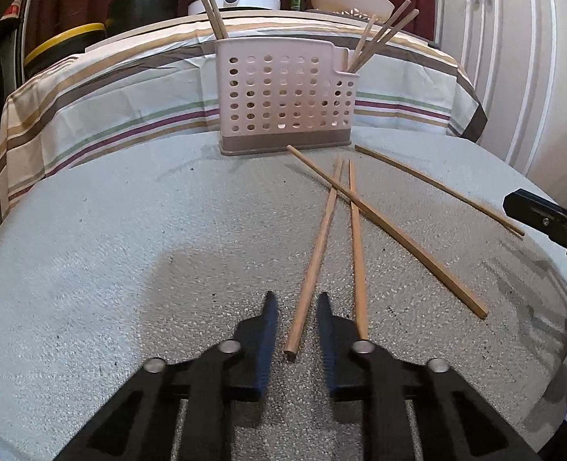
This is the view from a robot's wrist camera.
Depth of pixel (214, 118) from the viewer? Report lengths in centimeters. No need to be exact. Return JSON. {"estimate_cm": 45}
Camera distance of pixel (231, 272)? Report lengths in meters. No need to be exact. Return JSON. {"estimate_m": 0.15}
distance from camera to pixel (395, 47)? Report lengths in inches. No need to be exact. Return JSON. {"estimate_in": 16}
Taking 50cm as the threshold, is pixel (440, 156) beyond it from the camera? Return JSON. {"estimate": false}
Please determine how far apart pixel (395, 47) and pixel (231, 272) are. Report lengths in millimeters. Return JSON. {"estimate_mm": 587}
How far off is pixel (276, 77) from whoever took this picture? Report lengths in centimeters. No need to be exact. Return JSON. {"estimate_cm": 25}
